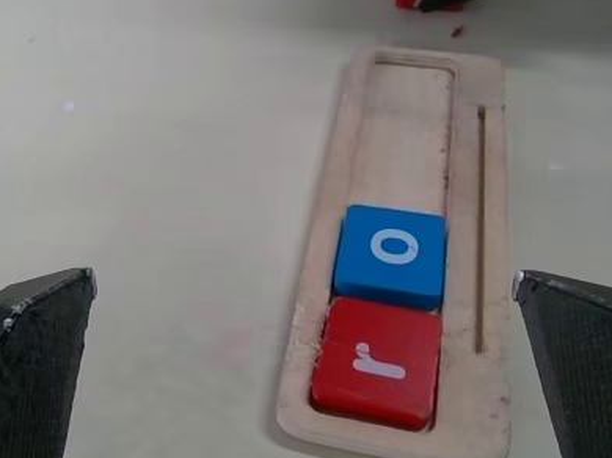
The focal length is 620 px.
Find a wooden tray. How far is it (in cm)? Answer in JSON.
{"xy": [418, 134], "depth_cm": 22.7}
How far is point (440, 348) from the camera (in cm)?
16.9
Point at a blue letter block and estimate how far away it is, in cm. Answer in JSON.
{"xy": [391, 256], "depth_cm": 18.5}
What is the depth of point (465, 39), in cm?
26.3
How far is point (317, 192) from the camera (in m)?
0.215
